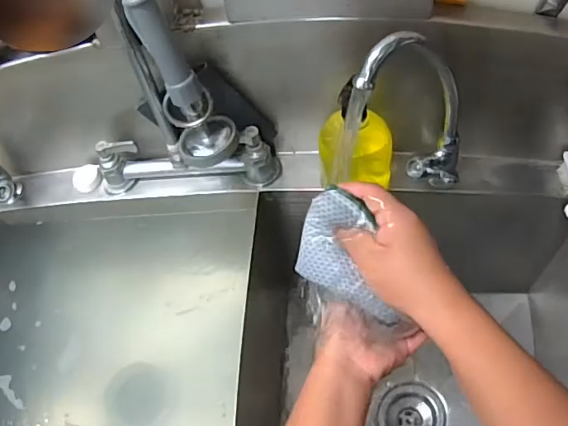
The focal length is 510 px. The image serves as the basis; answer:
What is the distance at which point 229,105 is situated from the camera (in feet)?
1.849

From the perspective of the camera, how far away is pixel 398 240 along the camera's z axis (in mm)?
344

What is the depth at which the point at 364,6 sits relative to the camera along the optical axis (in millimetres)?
470

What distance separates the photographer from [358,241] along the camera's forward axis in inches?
14.10

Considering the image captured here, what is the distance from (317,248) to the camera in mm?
373

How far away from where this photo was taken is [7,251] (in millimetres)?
697
